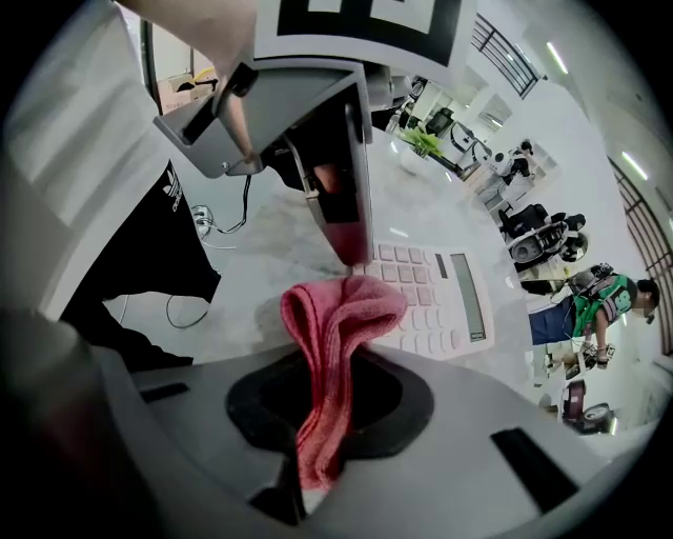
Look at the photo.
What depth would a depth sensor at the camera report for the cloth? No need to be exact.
8 centimeters
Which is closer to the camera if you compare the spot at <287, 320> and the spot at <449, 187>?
the spot at <287, 320>
